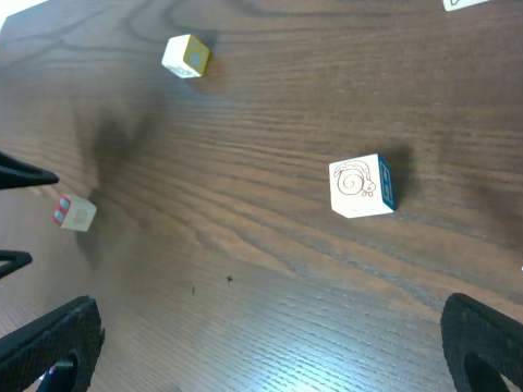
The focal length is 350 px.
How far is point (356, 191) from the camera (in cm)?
20.5
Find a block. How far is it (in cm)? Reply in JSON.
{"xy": [362, 195], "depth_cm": 20.3}
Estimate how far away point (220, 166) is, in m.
0.311
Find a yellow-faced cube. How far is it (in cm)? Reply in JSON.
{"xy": [185, 58], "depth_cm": 33.6}
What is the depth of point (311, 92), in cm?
27.9
